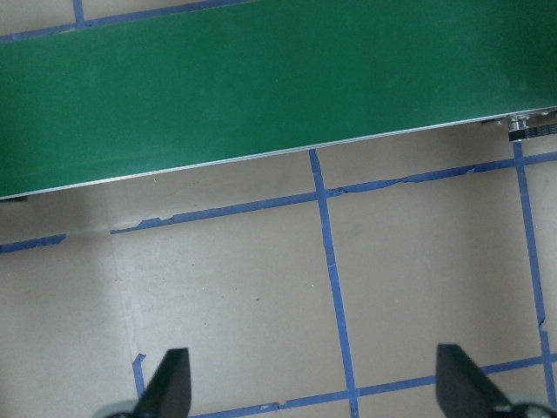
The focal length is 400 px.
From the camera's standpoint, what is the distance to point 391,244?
0.480m

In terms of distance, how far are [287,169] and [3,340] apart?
39.4cm

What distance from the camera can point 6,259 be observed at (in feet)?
1.550

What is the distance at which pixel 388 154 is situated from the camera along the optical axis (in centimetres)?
47.6

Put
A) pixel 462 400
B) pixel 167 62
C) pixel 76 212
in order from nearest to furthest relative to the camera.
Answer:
pixel 462 400 < pixel 167 62 < pixel 76 212

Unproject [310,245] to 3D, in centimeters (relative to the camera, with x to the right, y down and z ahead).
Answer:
(3.3, 4.4, 47.8)

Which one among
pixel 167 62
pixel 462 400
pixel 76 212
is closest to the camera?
pixel 462 400

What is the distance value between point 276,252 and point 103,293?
0.210 metres

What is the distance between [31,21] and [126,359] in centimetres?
41.1

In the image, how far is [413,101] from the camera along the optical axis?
0.406 m

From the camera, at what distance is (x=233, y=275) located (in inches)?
18.82

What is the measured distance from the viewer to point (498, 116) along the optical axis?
411mm

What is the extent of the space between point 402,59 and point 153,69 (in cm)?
25.0

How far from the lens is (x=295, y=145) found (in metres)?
0.405

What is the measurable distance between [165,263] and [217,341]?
112 millimetres

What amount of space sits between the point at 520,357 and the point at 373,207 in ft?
0.842

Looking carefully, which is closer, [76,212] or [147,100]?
[147,100]

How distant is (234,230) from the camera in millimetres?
476

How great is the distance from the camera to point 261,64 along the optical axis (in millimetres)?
402

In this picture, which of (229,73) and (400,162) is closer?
(229,73)

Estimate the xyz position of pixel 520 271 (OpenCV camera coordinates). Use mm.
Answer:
(288, 76, 484)

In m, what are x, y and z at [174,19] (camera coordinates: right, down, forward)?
(-0.107, -0.188, 0.400)

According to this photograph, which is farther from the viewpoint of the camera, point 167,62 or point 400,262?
point 400,262
